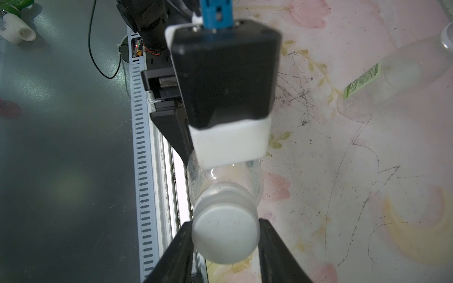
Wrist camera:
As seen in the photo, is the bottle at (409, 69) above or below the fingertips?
Above
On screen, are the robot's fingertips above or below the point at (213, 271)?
Above
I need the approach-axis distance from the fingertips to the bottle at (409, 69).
Roughly 18.3 centimeters
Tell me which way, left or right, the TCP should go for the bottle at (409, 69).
Right
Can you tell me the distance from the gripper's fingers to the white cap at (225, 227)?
Roughly 1.2 centimeters
